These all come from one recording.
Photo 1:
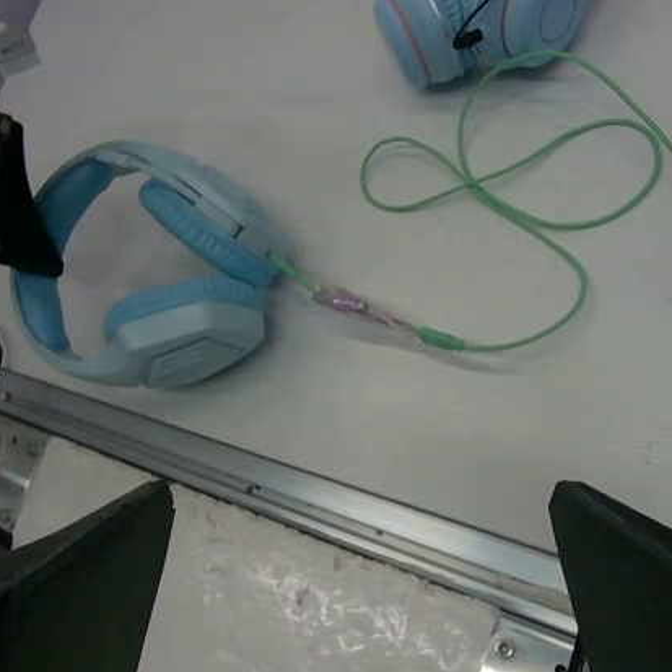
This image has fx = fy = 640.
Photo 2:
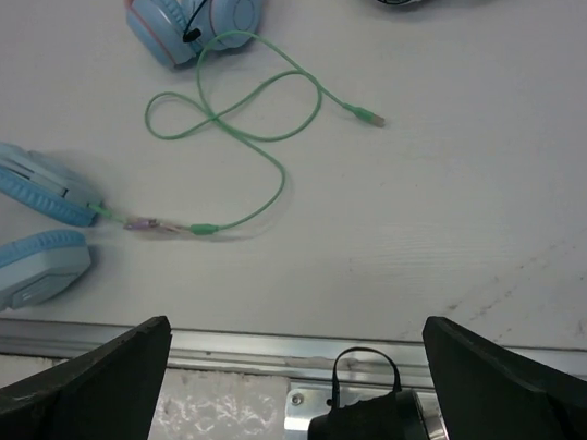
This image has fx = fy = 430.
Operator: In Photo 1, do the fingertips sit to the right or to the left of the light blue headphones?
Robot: left
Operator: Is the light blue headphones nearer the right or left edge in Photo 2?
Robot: left
